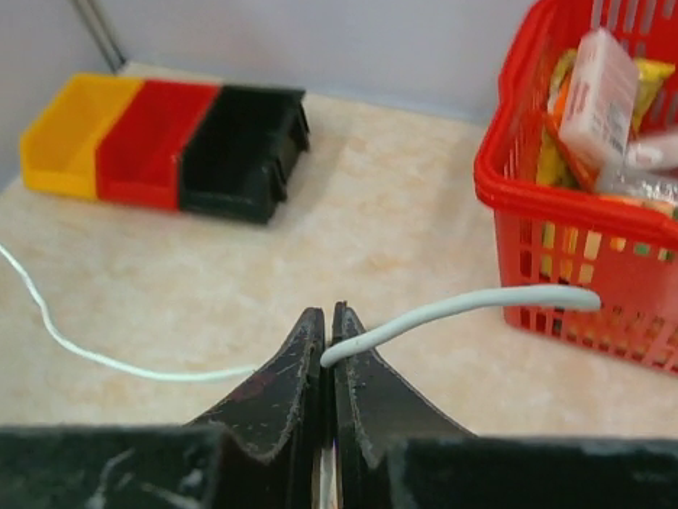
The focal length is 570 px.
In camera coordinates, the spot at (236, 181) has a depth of 29in.
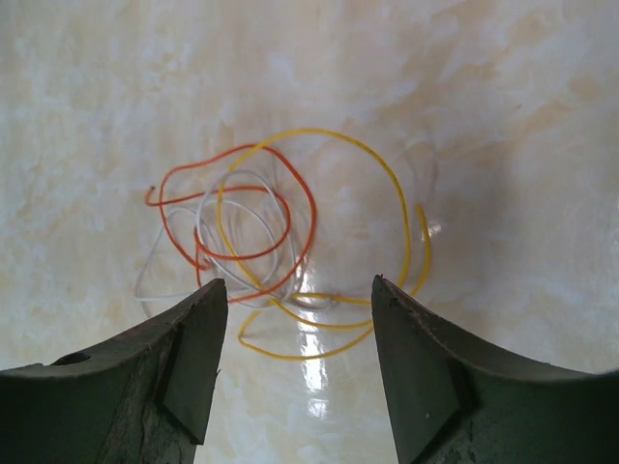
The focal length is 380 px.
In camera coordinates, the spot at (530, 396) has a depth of 2in.
